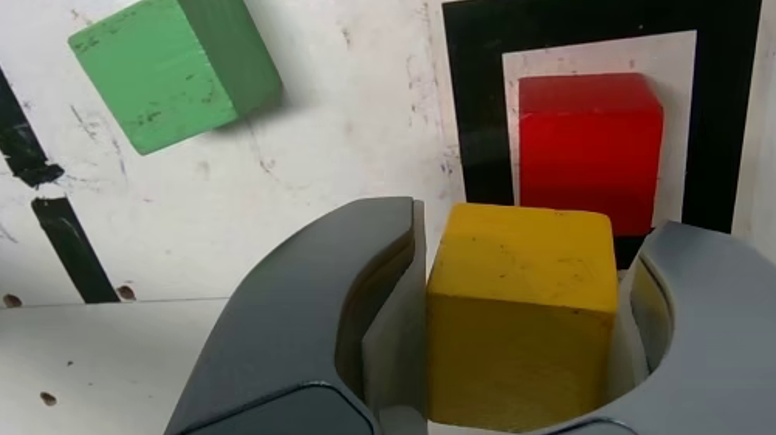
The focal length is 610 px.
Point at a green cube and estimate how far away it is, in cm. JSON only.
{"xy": [180, 64], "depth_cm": 17.9}
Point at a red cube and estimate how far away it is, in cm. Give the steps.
Location: (589, 129)
Opposite edges: (521, 154), (659, 154)
Apparent size = 659 - 521 = 138 px
Real size ≈ 3.9 cm
Distance = focal length × real size / apparent size = 610 × 3.9 / 138 = 17.2 cm
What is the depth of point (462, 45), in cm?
20.4
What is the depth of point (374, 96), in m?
0.218
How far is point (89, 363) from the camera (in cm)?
31.6
